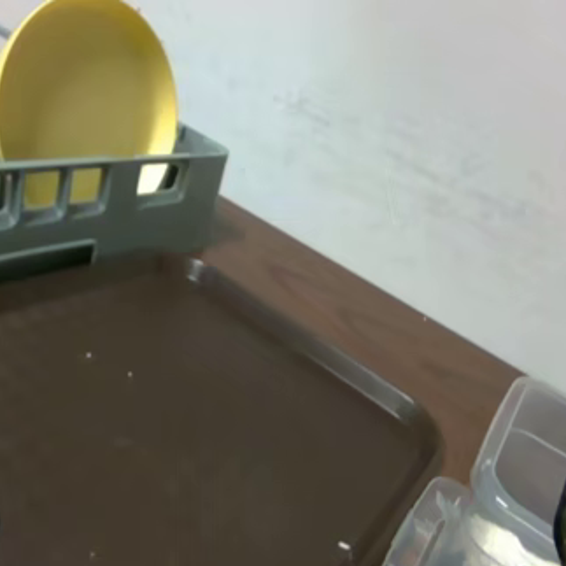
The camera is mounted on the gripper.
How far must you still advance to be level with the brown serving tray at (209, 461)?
19.8cm

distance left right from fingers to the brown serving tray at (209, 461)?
3.6cm to the left

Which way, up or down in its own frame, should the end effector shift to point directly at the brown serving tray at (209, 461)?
down

